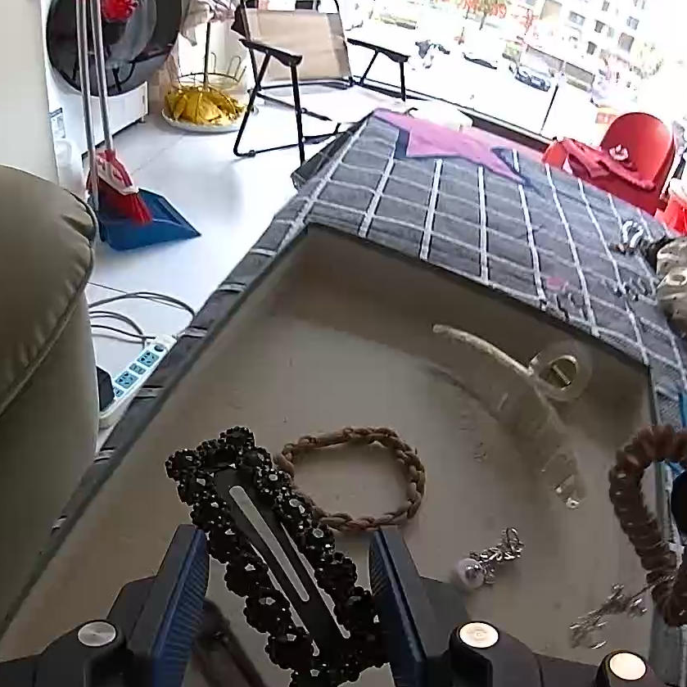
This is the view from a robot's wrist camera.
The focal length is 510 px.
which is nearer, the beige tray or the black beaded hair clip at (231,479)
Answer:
the black beaded hair clip
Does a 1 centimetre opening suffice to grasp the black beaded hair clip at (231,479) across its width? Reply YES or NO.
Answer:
NO
